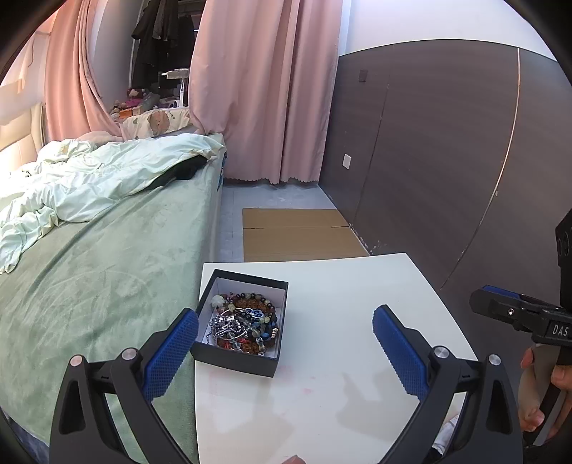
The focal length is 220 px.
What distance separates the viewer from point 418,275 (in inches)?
16.48

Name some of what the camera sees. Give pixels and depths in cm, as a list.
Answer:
- black jewelry box (240, 323): 26.6 cm

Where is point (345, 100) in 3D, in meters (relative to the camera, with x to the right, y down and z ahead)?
(0.434, -1.046, 1.300)

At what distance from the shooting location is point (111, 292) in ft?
0.959

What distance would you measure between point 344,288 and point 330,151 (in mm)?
1541

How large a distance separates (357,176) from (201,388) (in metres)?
1.376

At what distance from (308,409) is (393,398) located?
11.9 cm

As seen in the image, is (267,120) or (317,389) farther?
(267,120)

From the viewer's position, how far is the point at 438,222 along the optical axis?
720mm

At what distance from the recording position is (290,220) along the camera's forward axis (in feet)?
4.680

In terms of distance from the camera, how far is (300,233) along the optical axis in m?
1.320

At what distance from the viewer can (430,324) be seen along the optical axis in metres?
0.316

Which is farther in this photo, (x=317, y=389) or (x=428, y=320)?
(x=428, y=320)

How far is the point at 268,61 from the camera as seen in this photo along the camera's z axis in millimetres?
1131

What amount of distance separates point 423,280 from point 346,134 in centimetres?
129.4

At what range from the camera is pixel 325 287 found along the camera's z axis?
380mm

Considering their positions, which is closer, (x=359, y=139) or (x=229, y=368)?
(x=229, y=368)

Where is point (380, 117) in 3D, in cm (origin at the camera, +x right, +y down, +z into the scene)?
(52.2, -70.7, 98.7)
